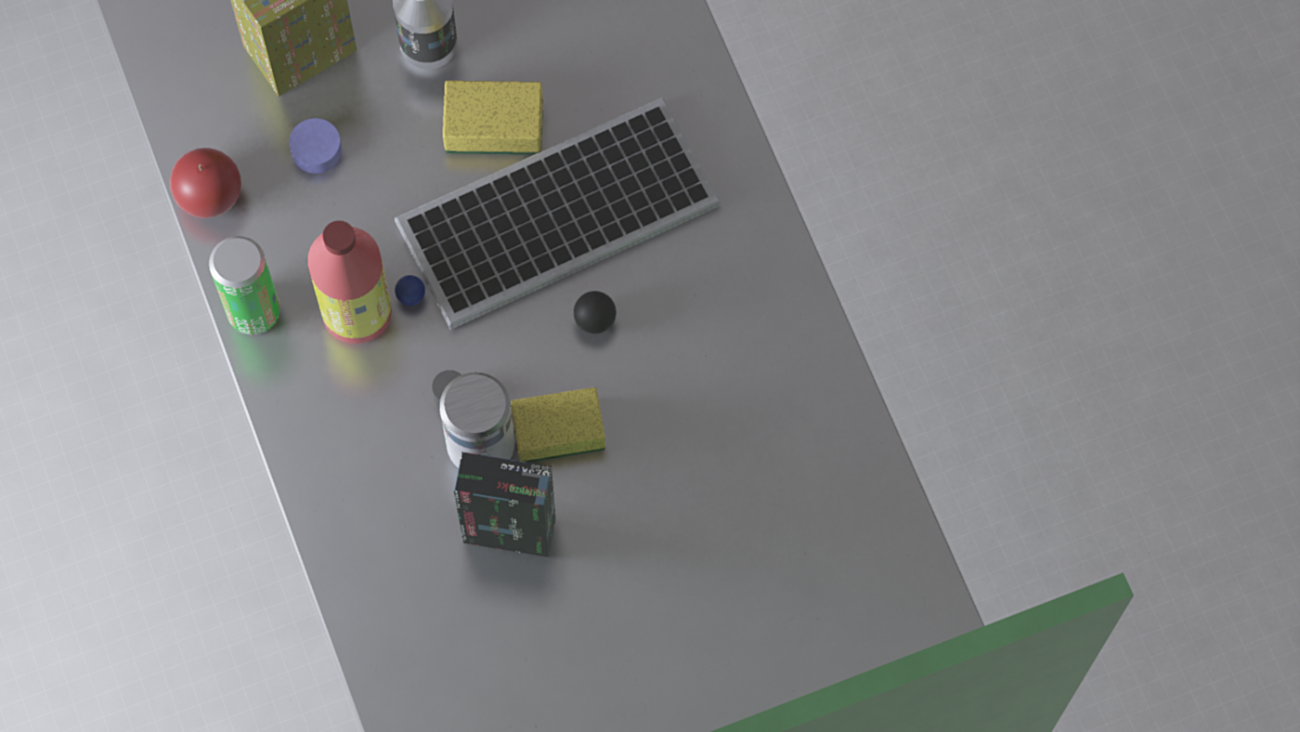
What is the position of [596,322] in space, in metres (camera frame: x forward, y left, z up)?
(2.843, 0.052, 0.042)

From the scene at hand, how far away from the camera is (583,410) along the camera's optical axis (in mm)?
2813

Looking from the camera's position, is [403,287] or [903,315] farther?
[903,315]

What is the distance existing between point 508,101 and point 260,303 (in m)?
0.332

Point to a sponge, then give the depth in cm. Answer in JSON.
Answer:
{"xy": [493, 117], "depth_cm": 291.2}

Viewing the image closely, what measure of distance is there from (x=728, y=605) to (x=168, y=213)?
1315mm

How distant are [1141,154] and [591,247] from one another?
1.198 meters

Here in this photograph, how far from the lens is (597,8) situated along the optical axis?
3001mm

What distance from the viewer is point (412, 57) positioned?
9.702 ft

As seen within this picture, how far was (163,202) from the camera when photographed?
3809 millimetres

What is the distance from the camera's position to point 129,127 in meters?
3.845

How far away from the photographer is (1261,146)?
3.846m

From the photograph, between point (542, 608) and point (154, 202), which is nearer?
point (542, 608)

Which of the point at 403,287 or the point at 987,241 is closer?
the point at 403,287

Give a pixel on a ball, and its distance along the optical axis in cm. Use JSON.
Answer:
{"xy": [594, 312], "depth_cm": 284.0}

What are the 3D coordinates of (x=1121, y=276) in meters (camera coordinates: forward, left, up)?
(3.781, -0.615, 0.117)

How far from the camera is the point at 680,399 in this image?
2.853 meters

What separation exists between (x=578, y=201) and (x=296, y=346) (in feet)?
1.038

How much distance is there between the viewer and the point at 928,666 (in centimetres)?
224.5
